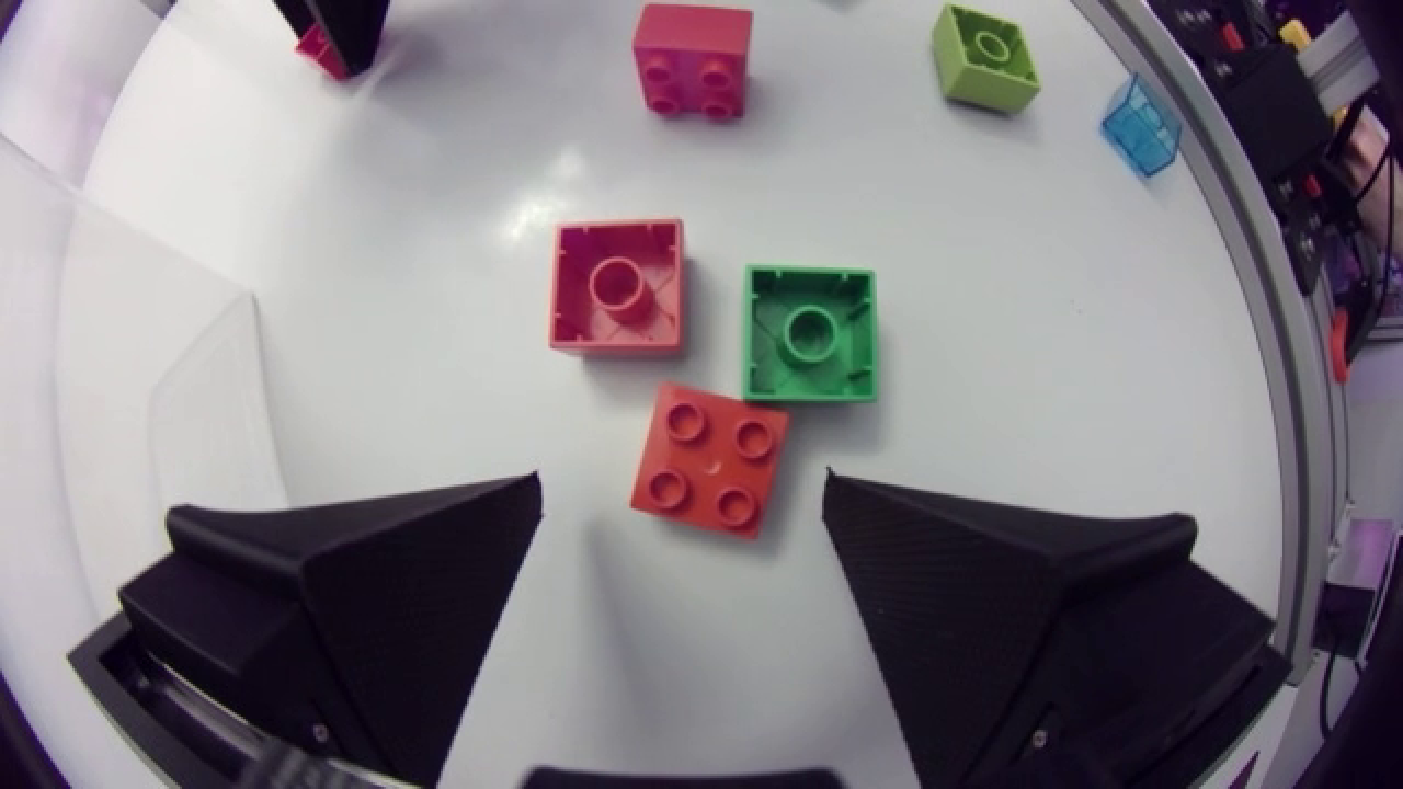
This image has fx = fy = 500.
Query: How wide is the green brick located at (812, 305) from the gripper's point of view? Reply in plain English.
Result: Just about 32 millimeters.
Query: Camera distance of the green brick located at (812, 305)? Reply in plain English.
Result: Close to 123 millimeters.
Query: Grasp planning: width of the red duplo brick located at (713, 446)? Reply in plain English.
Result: The red duplo brick located at (713, 446): about 31 millimeters.
